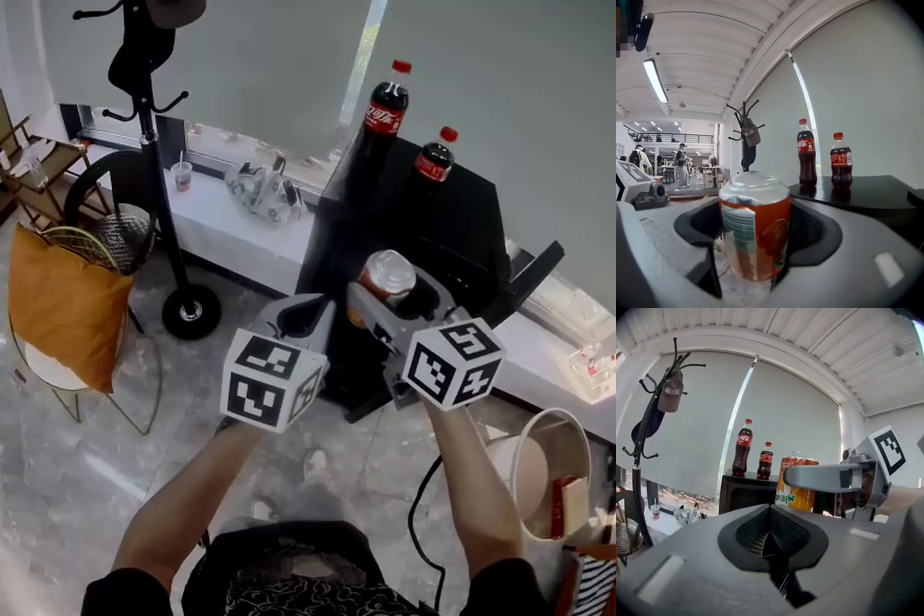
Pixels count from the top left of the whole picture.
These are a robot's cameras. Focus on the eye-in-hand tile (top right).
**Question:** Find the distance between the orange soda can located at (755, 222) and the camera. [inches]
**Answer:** Close to 2.2 in.

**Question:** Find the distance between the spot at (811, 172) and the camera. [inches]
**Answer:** Close to 11.7 in.

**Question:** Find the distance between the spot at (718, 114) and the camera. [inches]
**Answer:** Close to 111.7 in.

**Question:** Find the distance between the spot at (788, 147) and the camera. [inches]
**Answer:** Close to 39.1 in.

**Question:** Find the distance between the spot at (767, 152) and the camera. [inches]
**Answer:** Close to 50.5 in.

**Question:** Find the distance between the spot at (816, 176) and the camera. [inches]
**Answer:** Close to 11.8 in.

